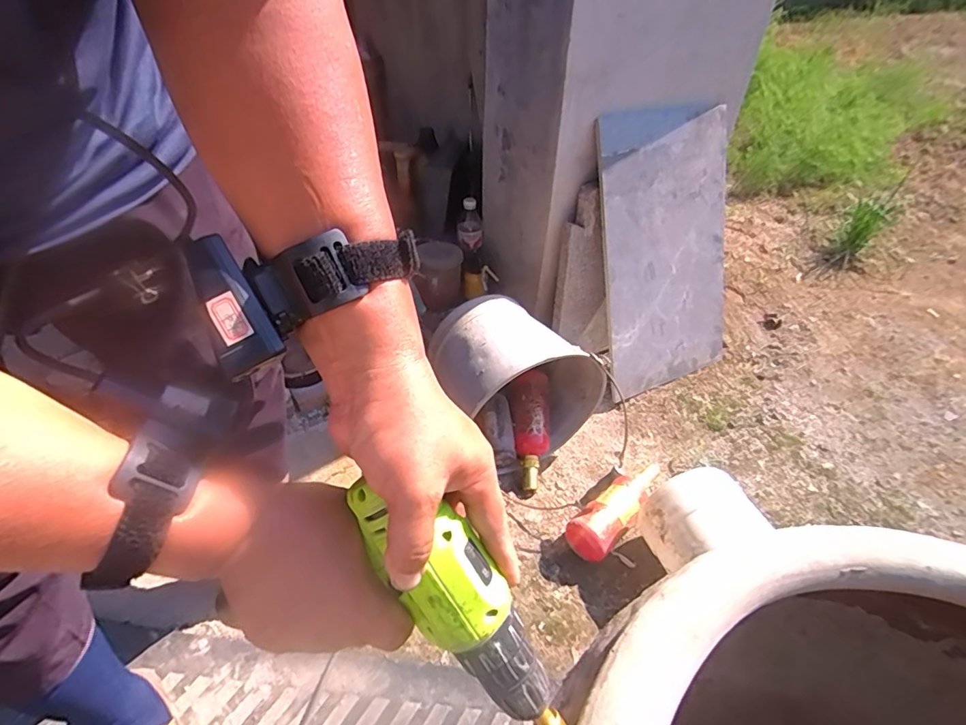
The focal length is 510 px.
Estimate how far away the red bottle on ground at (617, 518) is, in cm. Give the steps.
Endpoints: (574, 552), (659, 466)
Real size ≈ 22.2 cm
Apparent size = √((659 − 574)² + (552 − 466)²) = 121 px
Distance = focal length × real size ÷ apparent size = 510 × 22.2 ÷ 121 = 93.6 cm
